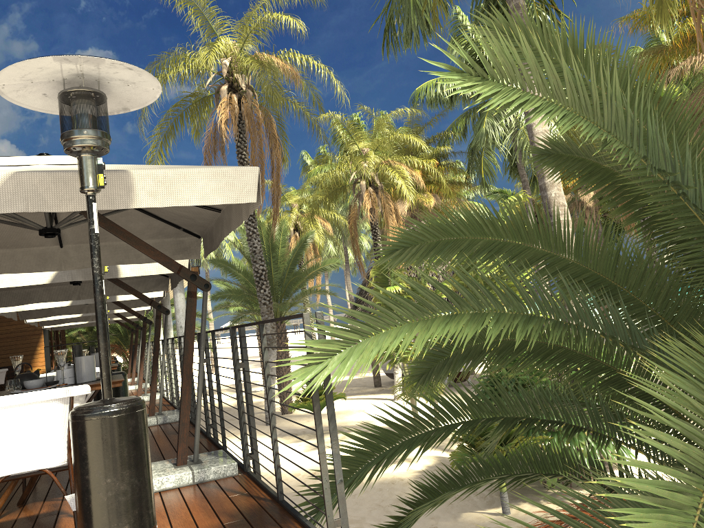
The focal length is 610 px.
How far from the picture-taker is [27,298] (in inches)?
319

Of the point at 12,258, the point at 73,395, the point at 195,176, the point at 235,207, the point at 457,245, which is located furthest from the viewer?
the point at 12,258

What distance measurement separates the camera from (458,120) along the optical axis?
2829 centimetres

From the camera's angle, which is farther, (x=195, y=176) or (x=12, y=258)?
(x=12, y=258)

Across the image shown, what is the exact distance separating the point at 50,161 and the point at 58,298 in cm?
490

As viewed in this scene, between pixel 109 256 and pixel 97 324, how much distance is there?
9.65ft

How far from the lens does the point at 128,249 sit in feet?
17.9

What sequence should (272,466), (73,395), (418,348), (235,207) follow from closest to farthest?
(418,348)
(73,395)
(235,207)
(272,466)

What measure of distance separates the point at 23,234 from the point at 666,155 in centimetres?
465

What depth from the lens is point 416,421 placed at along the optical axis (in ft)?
10.6

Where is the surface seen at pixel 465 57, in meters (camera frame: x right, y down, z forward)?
(0.40, -0.69, 2.17)

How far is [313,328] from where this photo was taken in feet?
92.3

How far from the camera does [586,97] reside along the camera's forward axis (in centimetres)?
241

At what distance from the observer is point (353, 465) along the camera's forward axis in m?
3.22

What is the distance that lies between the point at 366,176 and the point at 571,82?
53.8 ft

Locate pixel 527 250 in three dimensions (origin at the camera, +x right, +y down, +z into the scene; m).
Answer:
(1.04, -0.01, 3.61)

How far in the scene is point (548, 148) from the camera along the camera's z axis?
4.62 m

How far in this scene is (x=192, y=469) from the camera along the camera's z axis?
4029 millimetres

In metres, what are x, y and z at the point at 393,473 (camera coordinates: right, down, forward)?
(0.71, 3.78, 10.42)

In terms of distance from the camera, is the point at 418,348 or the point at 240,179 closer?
the point at 418,348

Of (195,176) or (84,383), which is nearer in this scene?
(195,176)

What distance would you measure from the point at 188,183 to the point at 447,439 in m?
10.6

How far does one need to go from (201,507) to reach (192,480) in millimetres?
578
